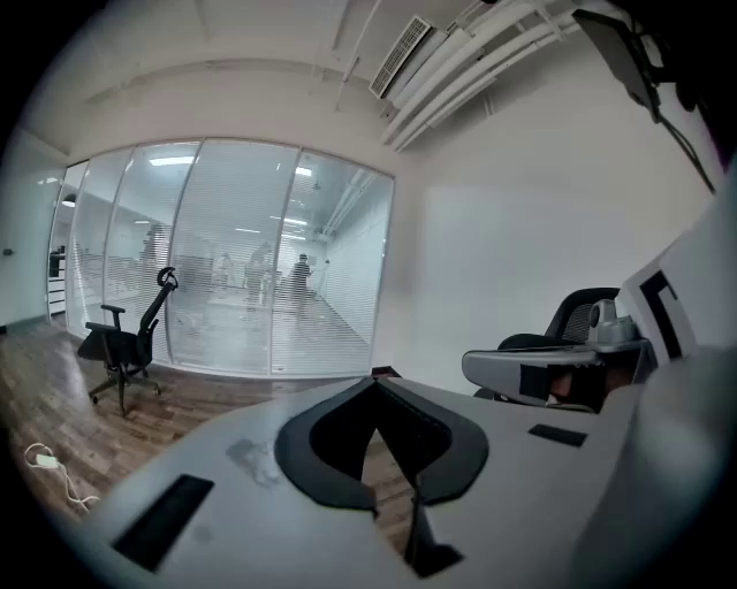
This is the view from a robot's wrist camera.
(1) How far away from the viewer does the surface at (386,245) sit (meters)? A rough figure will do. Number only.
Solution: 1.87
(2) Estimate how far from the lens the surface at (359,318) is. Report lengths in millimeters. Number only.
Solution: 1879
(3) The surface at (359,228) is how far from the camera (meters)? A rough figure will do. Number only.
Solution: 1.78
